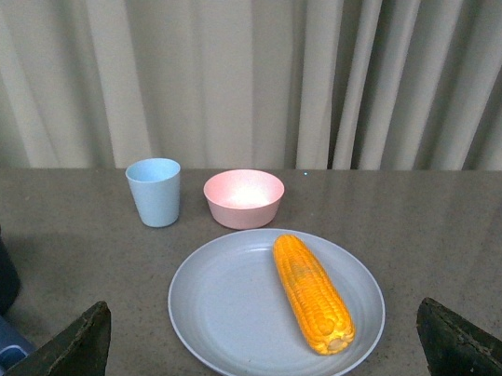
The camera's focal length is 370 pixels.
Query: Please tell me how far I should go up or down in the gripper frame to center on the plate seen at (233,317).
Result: down: 21.4 centimeters
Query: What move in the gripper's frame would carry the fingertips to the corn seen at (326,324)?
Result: right: 7.7 centimeters, down: 17.4 centimeters and forward: 17.0 centimeters
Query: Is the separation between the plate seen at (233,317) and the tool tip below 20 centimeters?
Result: no
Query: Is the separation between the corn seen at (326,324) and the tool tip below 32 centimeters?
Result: yes
